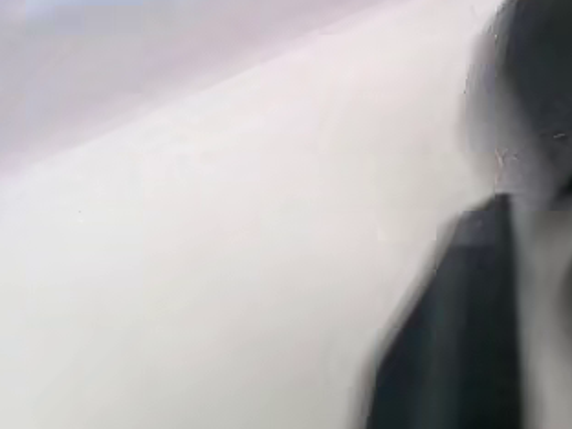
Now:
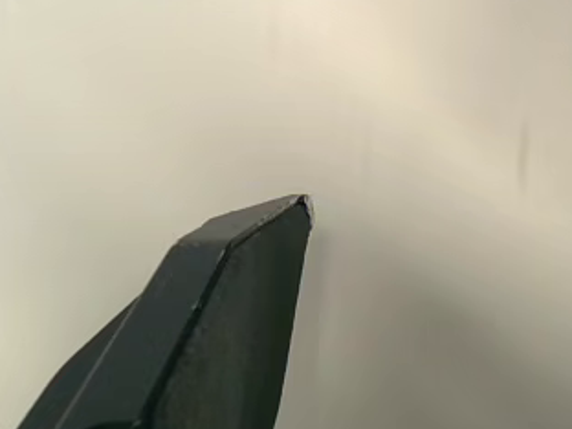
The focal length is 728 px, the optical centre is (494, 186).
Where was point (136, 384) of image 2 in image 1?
on the gripper
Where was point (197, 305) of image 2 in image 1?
on the gripper
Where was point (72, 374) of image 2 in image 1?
on the gripper
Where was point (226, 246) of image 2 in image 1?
on the gripper
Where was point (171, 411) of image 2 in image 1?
on the gripper
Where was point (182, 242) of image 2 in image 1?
on the gripper
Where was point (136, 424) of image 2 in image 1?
on the gripper
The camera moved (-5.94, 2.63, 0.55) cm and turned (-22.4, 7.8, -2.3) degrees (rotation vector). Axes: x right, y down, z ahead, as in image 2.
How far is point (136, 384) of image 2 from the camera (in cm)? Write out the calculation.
Match in image 1: it moves with the camera, so can't triangulate
Depth ≈ 6.1 cm
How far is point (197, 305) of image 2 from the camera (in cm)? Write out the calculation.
Match in image 1: it moves with the camera, so can't triangulate
Depth ≈ 6.7 cm
